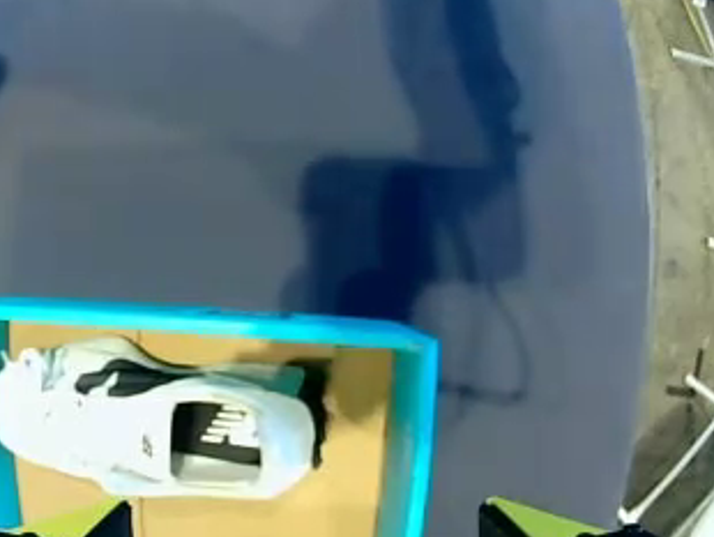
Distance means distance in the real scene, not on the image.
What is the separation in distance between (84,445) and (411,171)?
1.075 ft

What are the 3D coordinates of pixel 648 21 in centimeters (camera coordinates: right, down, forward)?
(96.0, -82.4, 123.6)

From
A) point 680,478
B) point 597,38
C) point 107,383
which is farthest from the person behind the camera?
point 680,478

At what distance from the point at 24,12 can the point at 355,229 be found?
45.5 cm

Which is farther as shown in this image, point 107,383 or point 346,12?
point 346,12

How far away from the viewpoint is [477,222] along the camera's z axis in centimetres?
39.5

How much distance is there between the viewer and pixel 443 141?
39.9 cm

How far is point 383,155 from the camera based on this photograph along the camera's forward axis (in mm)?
397

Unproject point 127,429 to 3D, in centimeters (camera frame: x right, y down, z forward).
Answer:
(-14.8, 10.3, 27.9)

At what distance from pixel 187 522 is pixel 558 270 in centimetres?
39.0

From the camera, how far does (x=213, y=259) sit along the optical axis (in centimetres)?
38.8

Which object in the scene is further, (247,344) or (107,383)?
(247,344)

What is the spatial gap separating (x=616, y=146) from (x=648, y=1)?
4.527ft

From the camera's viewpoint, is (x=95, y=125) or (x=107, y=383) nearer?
(x=107, y=383)

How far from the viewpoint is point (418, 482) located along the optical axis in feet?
0.796

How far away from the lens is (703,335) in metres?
1.183

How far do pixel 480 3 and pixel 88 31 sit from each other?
1.266 ft

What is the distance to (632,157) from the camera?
1.326 feet

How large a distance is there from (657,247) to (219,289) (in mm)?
1255

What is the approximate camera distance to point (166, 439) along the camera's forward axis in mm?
275

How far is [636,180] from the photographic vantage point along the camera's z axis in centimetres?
40.3

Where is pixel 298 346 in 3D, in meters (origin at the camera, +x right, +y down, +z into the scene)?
(-0.046, 0.062, 0.380)

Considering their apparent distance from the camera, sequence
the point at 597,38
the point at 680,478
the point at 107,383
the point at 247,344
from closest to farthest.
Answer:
1. the point at 107,383
2. the point at 247,344
3. the point at 597,38
4. the point at 680,478
